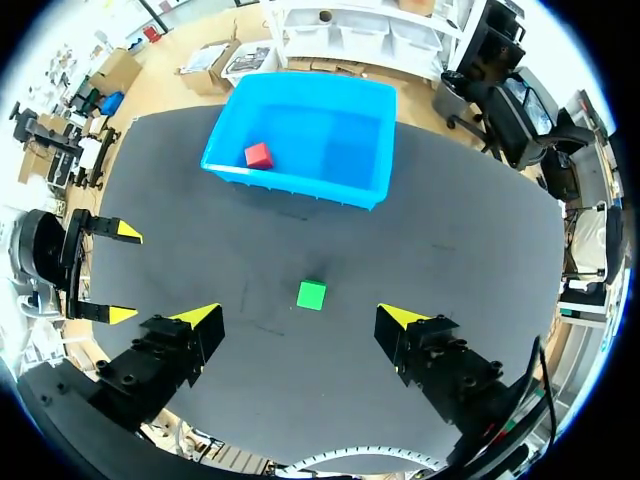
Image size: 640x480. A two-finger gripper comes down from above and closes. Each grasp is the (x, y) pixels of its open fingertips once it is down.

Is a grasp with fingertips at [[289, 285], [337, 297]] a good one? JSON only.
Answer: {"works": true}

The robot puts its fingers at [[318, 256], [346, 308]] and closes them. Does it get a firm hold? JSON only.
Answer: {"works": false, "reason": "slips"}

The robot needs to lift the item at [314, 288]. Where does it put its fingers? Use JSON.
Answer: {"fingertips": [[293, 288], [332, 296]]}

